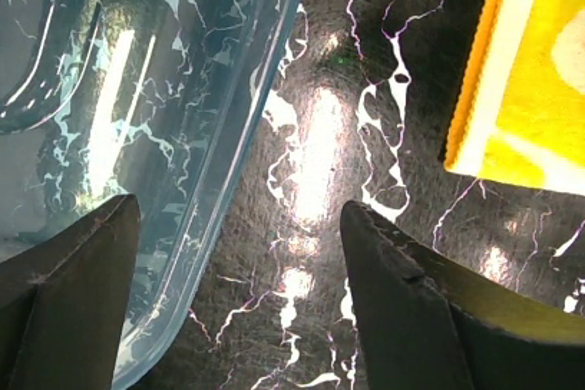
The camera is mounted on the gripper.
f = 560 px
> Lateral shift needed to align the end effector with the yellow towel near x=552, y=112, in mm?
right: 152
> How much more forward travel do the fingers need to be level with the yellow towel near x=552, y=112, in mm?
107
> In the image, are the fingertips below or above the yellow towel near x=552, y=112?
below
